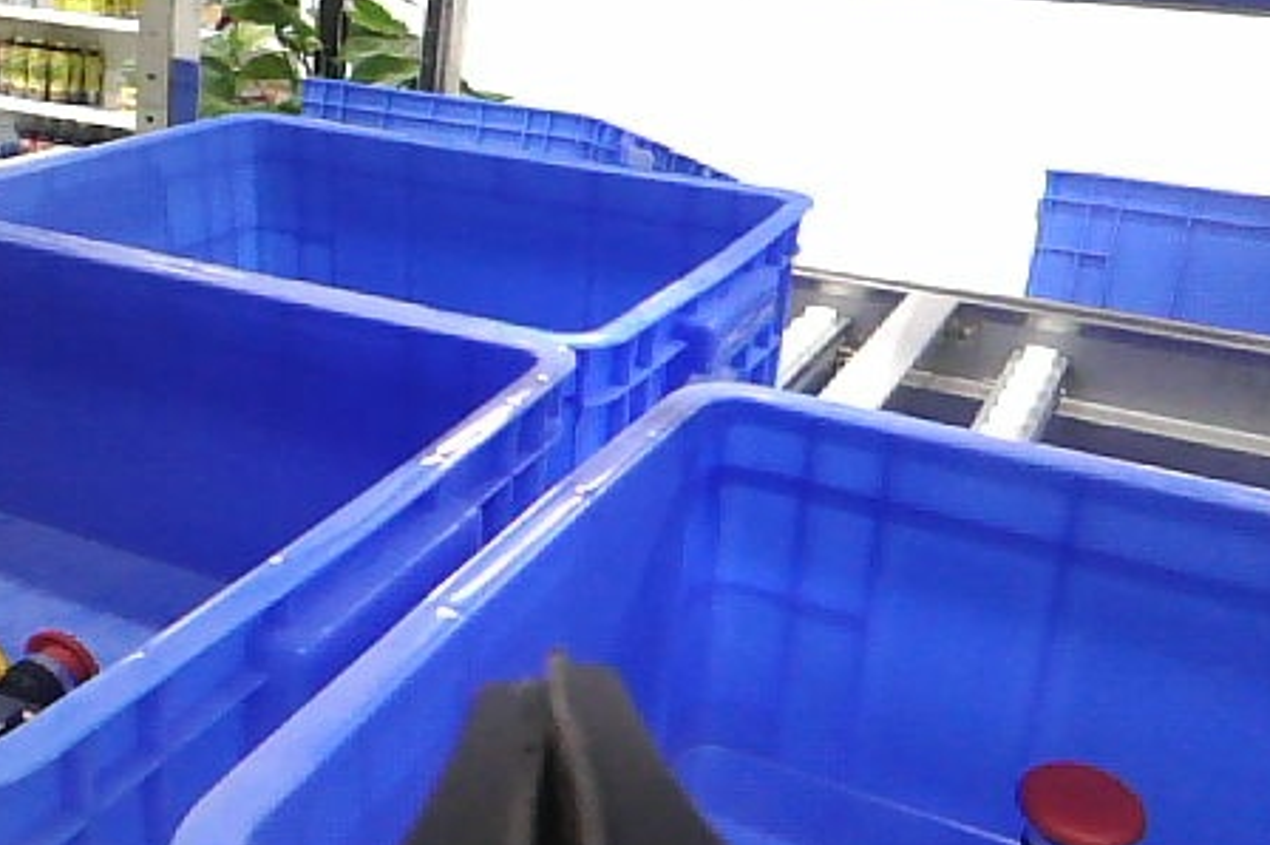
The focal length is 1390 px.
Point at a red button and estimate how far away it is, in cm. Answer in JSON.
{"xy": [1075, 801], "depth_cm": 44.6}
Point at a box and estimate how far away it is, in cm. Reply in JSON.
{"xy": [225, 188], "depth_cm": 97.6}
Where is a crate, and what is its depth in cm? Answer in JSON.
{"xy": [211, 474], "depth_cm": 66.6}
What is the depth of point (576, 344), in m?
0.58
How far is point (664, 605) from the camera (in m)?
0.53
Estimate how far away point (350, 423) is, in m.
0.62
